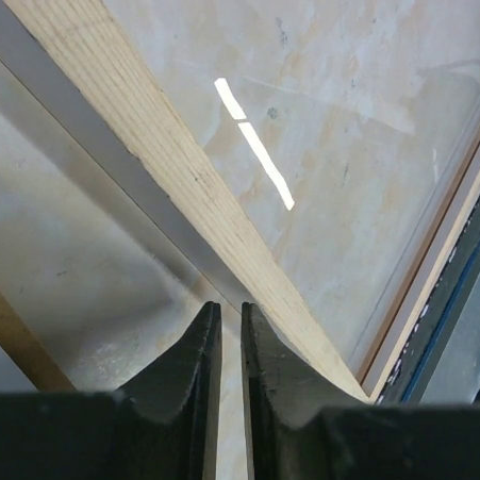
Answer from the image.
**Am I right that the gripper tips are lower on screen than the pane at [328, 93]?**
Yes.

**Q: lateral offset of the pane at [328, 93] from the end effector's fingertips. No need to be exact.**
I need to move sideways to line up with the pane at [328, 93], and the move is 4 cm right.

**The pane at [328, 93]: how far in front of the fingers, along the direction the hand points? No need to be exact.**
Depth-wise, along the approach, the pane at [328, 93] lies in front of the fingers by 9 cm.

